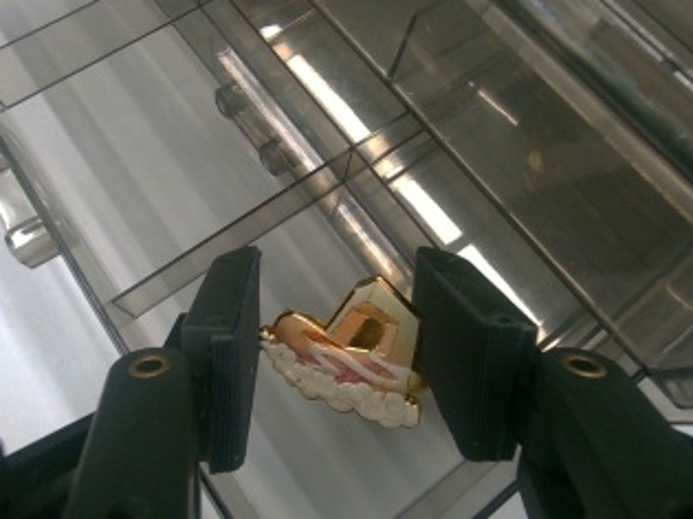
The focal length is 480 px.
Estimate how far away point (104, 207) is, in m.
0.160
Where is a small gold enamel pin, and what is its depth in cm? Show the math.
Pixel: (342, 359)
Endpoints: (300, 388), (417, 341)
Size in pixels = √((417 - 300)² + (388 - 341)²) = 126 px
Physical size ≈ 2.3 cm
Depth = focal length · physical size / size in pixels = 480 · 2.3 / 126 = 8.8 cm
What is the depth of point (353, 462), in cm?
14.0
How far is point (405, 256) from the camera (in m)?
0.164
